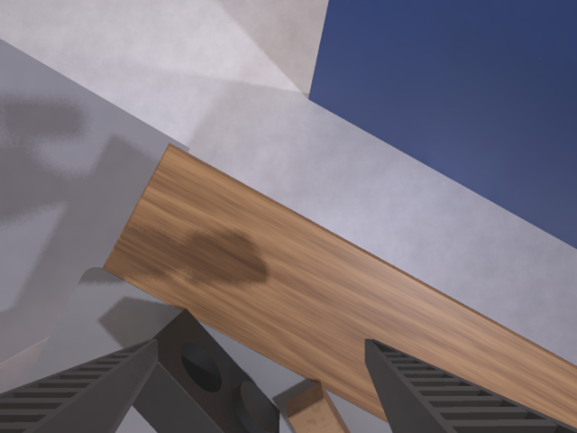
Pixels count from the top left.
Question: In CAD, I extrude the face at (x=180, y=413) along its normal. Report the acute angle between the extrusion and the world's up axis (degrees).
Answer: Approximately 0°

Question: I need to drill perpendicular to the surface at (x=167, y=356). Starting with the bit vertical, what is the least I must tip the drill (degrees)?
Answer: Approximately 90°

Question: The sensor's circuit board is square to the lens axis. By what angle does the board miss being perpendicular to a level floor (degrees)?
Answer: Approximately 88°

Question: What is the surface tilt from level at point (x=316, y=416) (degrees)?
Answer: Approximately 0°

